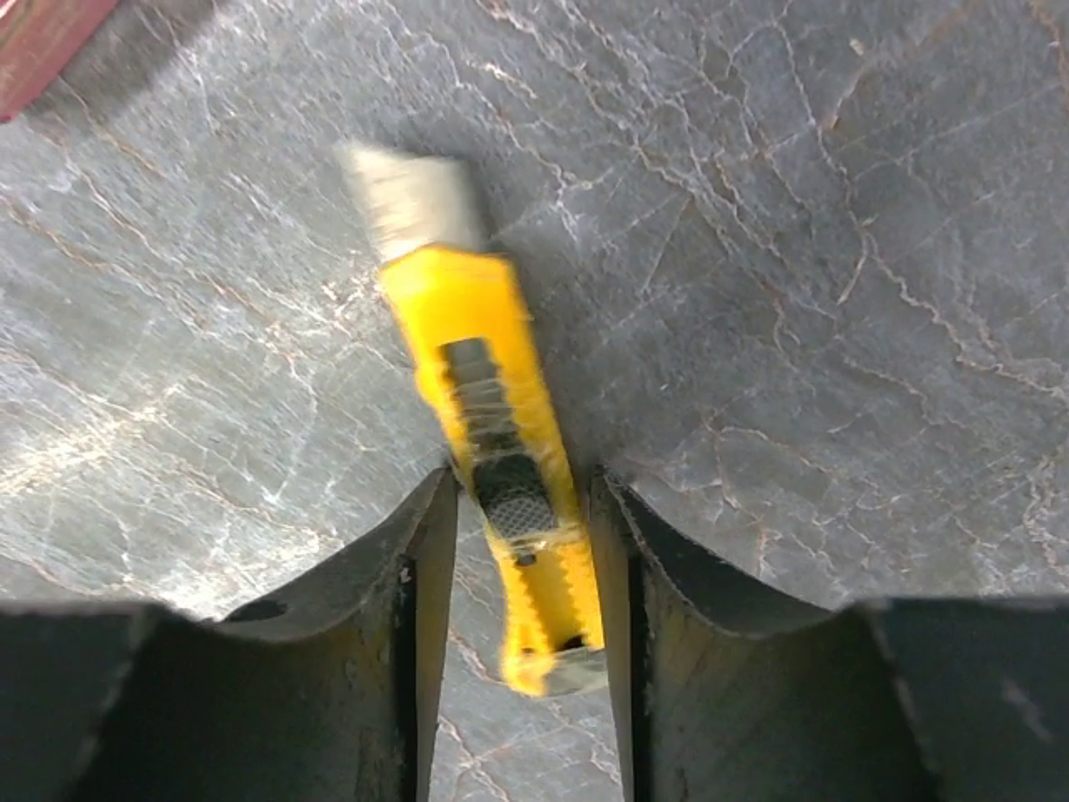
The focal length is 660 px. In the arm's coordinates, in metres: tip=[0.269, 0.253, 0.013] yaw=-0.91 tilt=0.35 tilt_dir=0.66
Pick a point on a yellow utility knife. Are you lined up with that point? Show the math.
Yellow utility knife: at (461, 313)
Spot straight below the gripper: (521, 481)
Gap right in the picture ≈ -0.011 m
Gap up in the picture ≈ 0.045 m
Picture right, in the arm's axes = (cos(yaw), sin(yaw)) = (cos(-0.91), sin(-0.91)) = (0.614, -0.790)
Picture up, in the arm's axes = (-sin(yaw), cos(yaw)) = (0.790, 0.614)
Move = gap right · picture right + gap up · picture up = -0.011 · (0.614, -0.790) + 0.045 · (0.790, 0.614) = (0.029, 0.036) m
Goal = tip + move = (0.269, 0.253) + (0.029, 0.036) = (0.298, 0.289) m
Length of the move = √(0.029² + 0.036²) = 0.046 m
Lined up (within 0.02 m)? 0.046 ≥ 0.02, so no
